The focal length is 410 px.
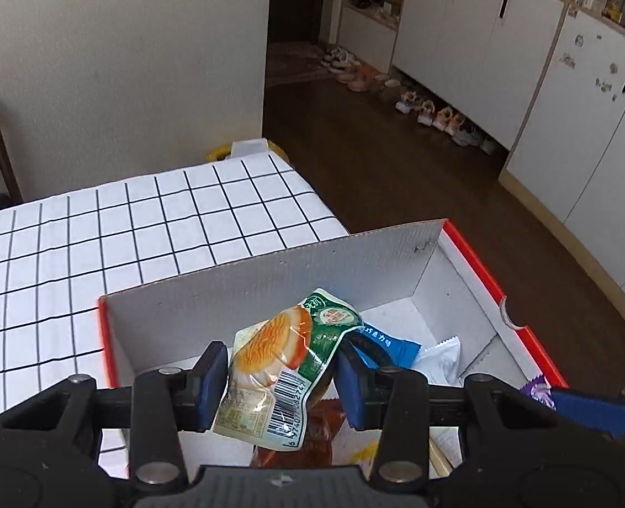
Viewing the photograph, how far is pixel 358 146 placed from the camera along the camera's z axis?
1.910 metres

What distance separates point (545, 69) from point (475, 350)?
1.626 meters

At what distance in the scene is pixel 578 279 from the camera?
1483 millimetres

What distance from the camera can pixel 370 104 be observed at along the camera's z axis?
7.329ft

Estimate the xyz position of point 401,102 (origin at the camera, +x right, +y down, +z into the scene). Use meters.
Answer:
(0.506, -0.844, 2.174)

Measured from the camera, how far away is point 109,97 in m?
0.953

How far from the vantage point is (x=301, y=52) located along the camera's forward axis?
259.2 centimetres

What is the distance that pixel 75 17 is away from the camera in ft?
2.471

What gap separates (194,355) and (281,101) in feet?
6.624

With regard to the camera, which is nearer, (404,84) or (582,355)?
(582,355)

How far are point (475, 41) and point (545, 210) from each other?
2.781 feet

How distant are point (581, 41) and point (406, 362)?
1615 millimetres

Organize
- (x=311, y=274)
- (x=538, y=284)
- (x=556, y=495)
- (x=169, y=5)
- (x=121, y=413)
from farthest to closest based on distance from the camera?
(x=538, y=284), (x=169, y=5), (x=311, y=274), (x=121, y=413), (x=556, y=495)

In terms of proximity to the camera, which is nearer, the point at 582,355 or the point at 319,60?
the point at 582,355

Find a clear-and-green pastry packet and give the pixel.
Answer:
(278, 364)

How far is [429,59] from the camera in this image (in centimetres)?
198.2

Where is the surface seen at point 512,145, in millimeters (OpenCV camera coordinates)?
(934, -496, 1711)

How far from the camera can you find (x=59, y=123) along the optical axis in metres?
0.923
